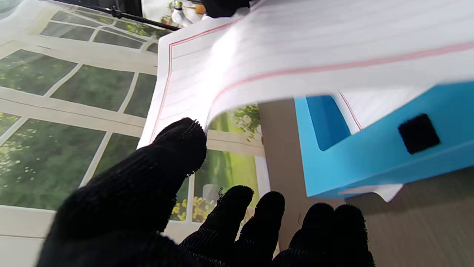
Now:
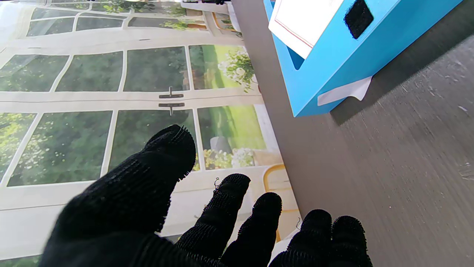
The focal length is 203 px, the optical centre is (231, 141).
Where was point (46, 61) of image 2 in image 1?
[51, 63]
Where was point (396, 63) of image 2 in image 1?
[438, 180]
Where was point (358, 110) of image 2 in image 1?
[381, 211]
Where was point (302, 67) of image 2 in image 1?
[331, 151]
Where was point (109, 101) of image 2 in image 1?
[105, 121]
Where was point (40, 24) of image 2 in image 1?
[58, 26]
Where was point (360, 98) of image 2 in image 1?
[386, 199]
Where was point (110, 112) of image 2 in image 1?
[103, 132]
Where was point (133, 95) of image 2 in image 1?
[133, 119]
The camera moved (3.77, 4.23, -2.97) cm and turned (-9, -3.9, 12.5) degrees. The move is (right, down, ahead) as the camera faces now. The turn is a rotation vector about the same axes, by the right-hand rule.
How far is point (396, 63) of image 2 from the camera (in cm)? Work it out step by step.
Match in image 1: (438, 180)
Lens distortion: small
Without the rotation = (438, 180) rotated by (9, 3.9, -12.5) degrees = (469, 99)
Parallax in x = 469 - 396 = 73 px
Pixels from centre = 469 - 231 = 238 px
Depth = (focal length · move right - pixels from centre · move ahead) / parallax = (203 · 3.77 - 238 · (-2.97)) / 73 = (765.31 - (-706.86)) / 73 = 1472.17 / 73 = 20.2 cm
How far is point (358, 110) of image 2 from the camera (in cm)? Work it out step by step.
Match in image 1: (381, 211)
Lens distortion: small
Without the rotation = (381, 211) rotated by (9, 3.9, -12.5) degrees = (407, 144)
Parallax in x = 407 - 358 = 49 px
Pixels from centre = 407 - 231 = 176 px
Depth = (focal length · move right - pixels from centre · move ahead) / parallax = (203 · 3.77 - 176 · (-2.97)) / 49 = (765.31 - (-522.72)) / 49 = 1288.03 / 49 = 26.3 cm
